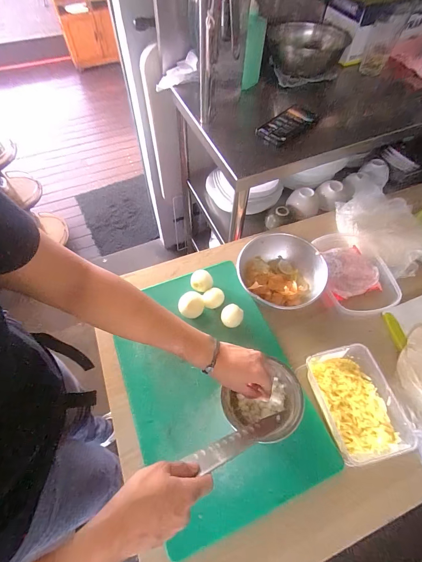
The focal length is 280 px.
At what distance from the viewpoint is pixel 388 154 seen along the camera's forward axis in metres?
1.19

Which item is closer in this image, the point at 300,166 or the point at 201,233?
the point at 300,166

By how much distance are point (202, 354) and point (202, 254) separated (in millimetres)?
336

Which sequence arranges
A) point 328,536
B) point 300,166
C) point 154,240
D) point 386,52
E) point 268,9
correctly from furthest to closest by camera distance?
point 154,240, point 268,9, point 386,52, point 300,166, point 328,536

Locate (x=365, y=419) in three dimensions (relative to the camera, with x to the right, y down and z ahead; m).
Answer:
(0.263, 0.236, 0.479)

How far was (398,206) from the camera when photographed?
0.74 metres

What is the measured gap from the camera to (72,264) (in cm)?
35.7

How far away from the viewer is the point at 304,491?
439 mm

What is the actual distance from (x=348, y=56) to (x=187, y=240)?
98.9cm

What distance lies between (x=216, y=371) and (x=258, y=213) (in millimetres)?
726

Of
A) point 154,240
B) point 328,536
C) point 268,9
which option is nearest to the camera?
point 328,536

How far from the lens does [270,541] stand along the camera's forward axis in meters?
0.42

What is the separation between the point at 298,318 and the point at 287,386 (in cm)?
16.3

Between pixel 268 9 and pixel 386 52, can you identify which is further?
pixel 268 9

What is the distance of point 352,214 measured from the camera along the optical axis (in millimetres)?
709

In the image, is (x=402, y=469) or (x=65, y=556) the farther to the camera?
(x=402, y=469)

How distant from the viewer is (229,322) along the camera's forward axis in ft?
1.83

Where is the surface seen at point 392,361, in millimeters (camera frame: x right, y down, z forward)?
(368, 163, 570)

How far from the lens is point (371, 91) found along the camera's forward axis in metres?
1.02

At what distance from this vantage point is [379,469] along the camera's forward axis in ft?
1.50

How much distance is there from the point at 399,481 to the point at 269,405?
234 millimetres

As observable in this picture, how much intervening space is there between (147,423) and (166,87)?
884mm

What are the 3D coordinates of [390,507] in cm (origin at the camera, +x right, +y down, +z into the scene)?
(28.2, 35.5, 44.1)
